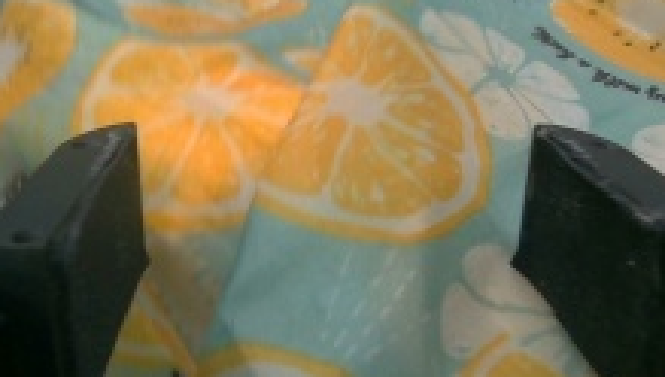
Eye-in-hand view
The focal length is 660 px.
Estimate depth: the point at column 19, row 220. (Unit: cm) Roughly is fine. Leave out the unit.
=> 7
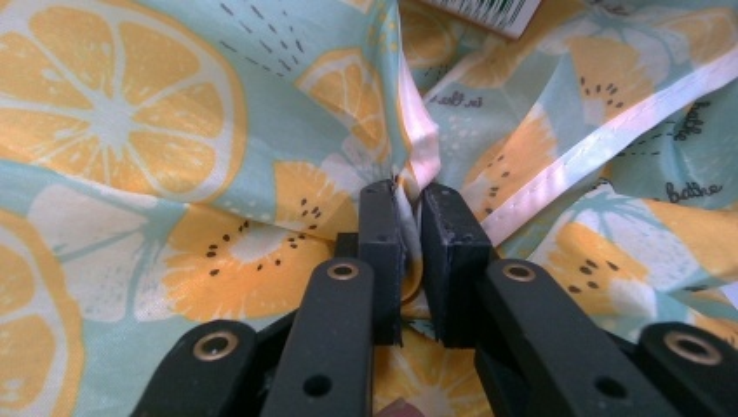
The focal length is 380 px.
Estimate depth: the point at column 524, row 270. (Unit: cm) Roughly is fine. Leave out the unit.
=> 7
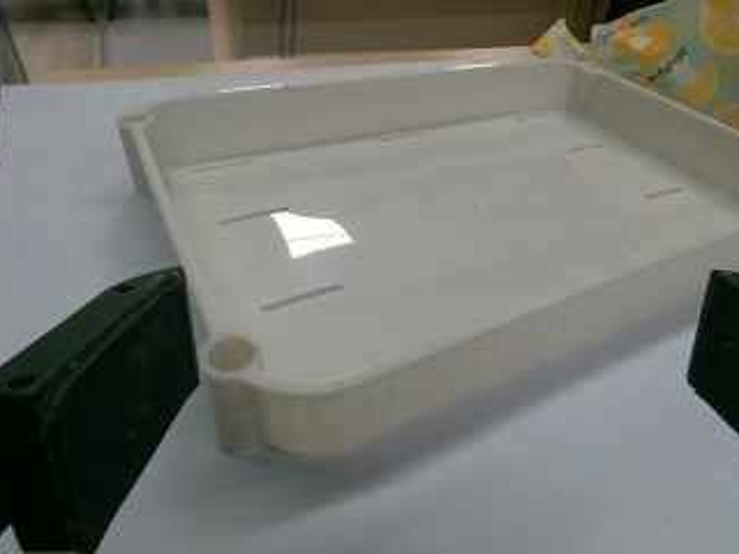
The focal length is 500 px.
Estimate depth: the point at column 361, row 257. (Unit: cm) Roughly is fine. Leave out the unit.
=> 23
